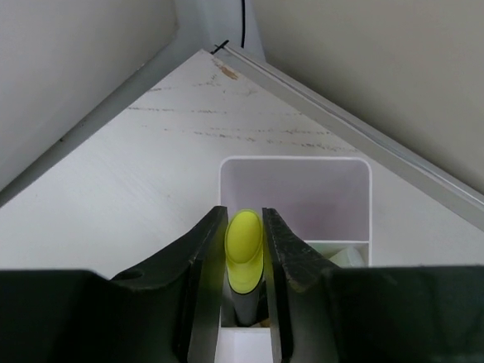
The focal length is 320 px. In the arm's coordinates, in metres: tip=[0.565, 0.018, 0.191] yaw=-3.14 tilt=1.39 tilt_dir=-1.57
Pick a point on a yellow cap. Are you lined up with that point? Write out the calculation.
Yellow cap: at (243, 237)
Spot straight below the gripper: (247, 285)
Offset right in the picture ≈ 0.001 m
Offset up in the picture ≈ -0.017 m (measured in the arm's xy plane; from this camera angle, the point appears above the landing spot)
Picture right, in the arm's axes = (cos(yaw), sin(yaw)) = (cos(-3.14), sin(-3.14)) = (-1.000, -0.002)
Picture up, in the arm's axes = (-sin(yaw), cos(yaw)) = (0.002, -1.000)
Move = offset right * picture right + offset up * picture up = 0.001 * (-1.000, -0.002) + (-0.017) * (0.002, -1.000) = (-0.001, 0.017) m
Target = tip + move = (0.565, 0.018) + (-0.001, 0.017) = (0.564, 0.035) m
Length of the move = sqrt((-0.001)^2 + 0.017^2) = 0.017 m
Lined up (within 0.02 m)? 0.017 < 0.02, so yes
